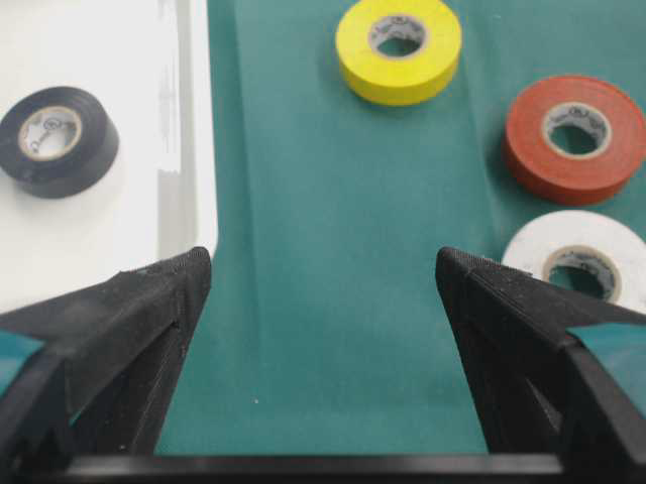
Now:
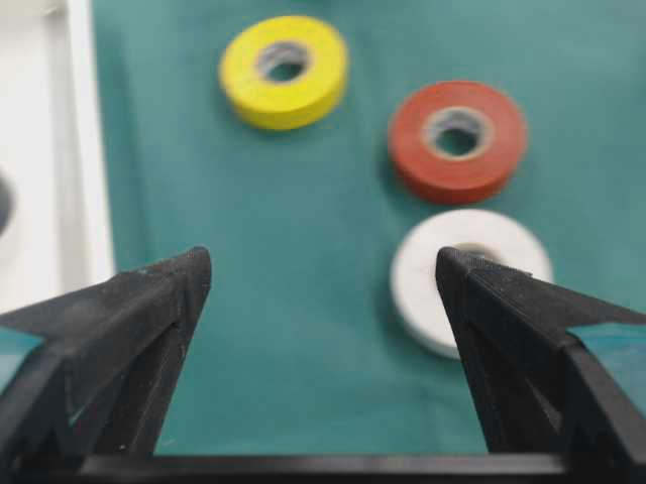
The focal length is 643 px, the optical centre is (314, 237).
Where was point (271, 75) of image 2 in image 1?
[384, 48]
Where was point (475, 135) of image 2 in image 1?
[594, 135]
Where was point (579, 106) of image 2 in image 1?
out of view
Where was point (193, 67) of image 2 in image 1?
[304, 31]
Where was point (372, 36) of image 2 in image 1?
[492, 20]
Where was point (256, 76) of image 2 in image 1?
[370, 48]
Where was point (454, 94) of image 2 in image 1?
[577, 89]
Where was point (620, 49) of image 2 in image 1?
out of view
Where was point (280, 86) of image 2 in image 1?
[393, 60]
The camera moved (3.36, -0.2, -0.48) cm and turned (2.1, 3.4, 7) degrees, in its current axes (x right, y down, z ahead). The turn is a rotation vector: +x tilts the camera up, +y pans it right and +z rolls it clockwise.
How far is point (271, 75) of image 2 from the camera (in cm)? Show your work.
In image 1: (384, 48)
Lens distortion: small
Without the rotation = (384, 48) rotated by (-2.1, -3.4, -7) degrees = (323, 69)
Shift in x = 323 - 271 = 52 px
Pixels from centre = 323 - 314 = 9 px
Depth = (focal length · move right - pixels from centre · move ahead) / shift = (643 · 3.36 - 9 · (-0.48)) / 52 = (2160.48 - (-4.32)) / 52 = 2164.8 / 52 = 41.6 cm
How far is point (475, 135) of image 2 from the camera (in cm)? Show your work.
In image 1: (594, 135)
Lens distortion: small
Without the rotation = (594, 135) rotated by (-2.1, -3.4, -7) degrees = (536, 131)
Shift in x = 536 - 475 = 61 px
Pixels from centre = 536 - 314 = 222 px
Depth = (focal length · move right - pixels from centre · move ahead) / shift = (643 · 3.36 - 222 · (-0.48)) / 61 = (2160.48 - (-106.56)) / 61 = 2267.04 / 61 = 37.2 cm
